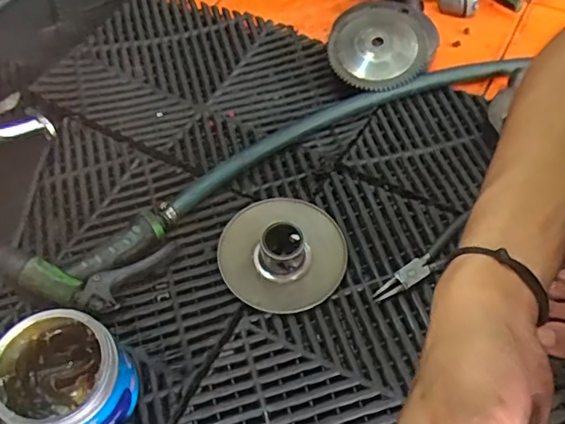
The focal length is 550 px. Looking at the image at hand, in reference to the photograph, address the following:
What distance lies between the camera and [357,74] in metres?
0.685

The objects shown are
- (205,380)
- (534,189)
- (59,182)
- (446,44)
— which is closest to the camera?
(534,189)

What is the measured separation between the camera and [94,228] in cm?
58.9

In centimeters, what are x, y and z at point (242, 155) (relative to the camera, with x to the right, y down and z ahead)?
(-4.4, -6.1, 60.8)

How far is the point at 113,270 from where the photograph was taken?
1.739 ft

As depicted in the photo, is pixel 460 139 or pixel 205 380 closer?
pixel 205 380

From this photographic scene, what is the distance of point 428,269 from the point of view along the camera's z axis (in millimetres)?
531

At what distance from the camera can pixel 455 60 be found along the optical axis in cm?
69.3

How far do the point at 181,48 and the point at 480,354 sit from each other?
63.5cm

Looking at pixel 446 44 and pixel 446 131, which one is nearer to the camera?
pixel 446 131

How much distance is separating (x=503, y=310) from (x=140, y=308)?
0.382 metres

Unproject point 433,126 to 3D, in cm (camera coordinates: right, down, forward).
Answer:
(17.8, -9.9, 65.4)

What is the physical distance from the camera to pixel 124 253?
0.542 metres

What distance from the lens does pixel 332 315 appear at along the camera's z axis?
0.530 meters

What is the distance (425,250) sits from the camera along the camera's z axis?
0.551 m

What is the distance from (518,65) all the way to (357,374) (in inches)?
16.65

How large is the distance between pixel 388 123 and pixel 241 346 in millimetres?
320

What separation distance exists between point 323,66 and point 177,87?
187 millimetres

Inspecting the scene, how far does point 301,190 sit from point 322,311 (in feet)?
0.466

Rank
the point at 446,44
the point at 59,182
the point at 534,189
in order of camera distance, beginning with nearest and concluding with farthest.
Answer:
1. the point at 534,189
2. the point at 59,182
3. the point at 446,44

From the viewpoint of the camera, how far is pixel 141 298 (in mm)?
542

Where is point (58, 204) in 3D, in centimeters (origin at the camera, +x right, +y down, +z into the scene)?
(-25.1, -0.8, 61.6)
